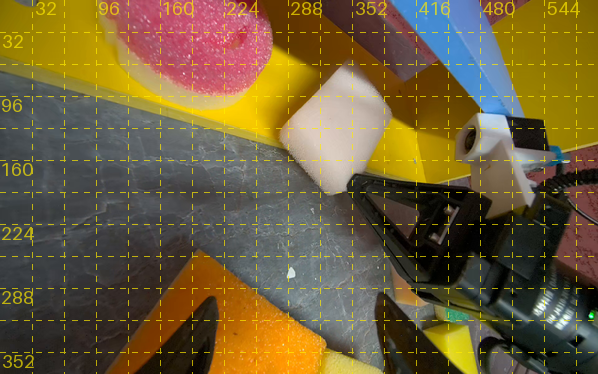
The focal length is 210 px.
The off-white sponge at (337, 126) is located 0.140 m from the end effector's fingertips.
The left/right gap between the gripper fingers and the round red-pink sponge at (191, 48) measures 0.058 m to the left.
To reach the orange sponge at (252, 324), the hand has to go left.
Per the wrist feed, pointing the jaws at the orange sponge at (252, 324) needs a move down.
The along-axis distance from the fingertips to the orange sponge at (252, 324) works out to 0.020 m.
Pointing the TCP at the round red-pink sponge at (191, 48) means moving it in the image up.
